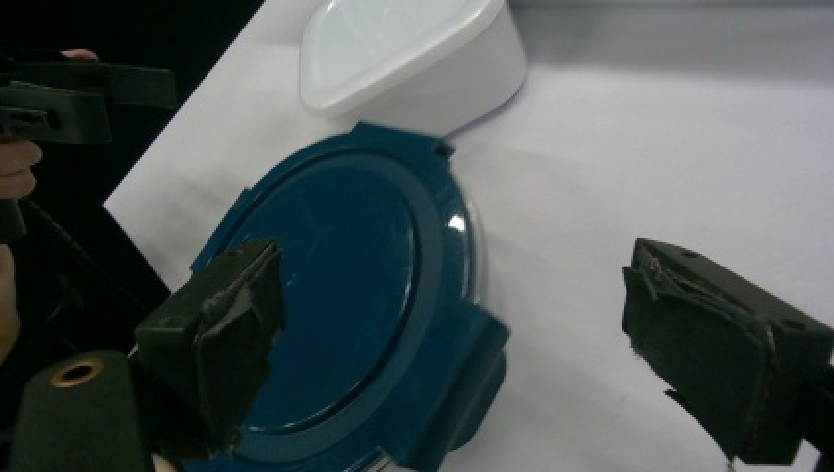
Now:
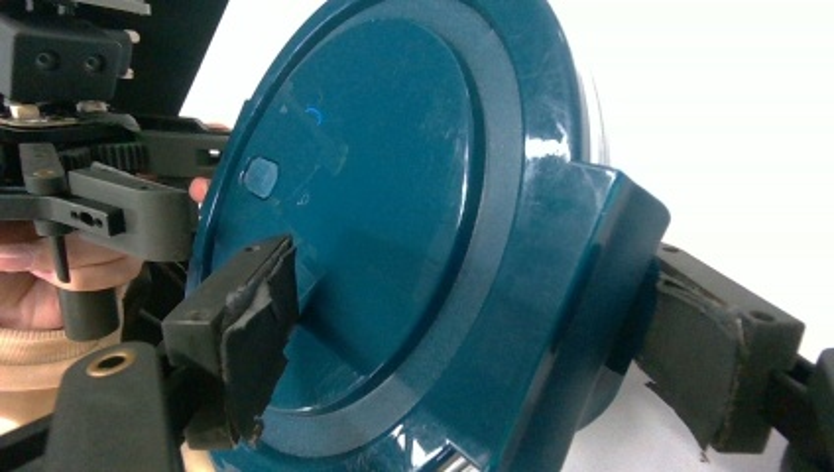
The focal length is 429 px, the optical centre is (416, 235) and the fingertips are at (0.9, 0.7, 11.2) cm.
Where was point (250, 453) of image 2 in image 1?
[227, 462]
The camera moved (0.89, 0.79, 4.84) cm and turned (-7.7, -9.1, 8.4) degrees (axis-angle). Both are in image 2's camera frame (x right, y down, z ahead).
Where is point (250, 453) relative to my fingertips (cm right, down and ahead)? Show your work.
Match in image 1: (227, 462)
Lens distortion: small
Corrected for the turn = (227, 462) rotated by (7.7, 9.1, -8.4) degrees = (339, 402)
Disparity in x = 339 - 250 = 89 px
Pixels from centre = 339 - 416 = -77 px
Depth = (focal length · move right - pixels from centre · move ahead) / disparity = (429 · 0.89 - (-77) · 4.84) / 89 = (381.81 - (-372.68)) / 89 = 754.49 / 89 = 8.5 cm
Right of the camera = (x - centre x) · depth / focal length = (250 - 416) · 8.5 / 429 = -3.3 cm
Down from the camera = (y - centre y) · depth / focal length = (453 - 235) · 8.5 / 429 = 4.3 cm
Offset = (right, down, depth) - fingertips = (-3.3, 4.3, 8.5) - (0.9, 0.7, 11.2) = (-4.2, 3.6, -2.7) cm
Between the fingers? no
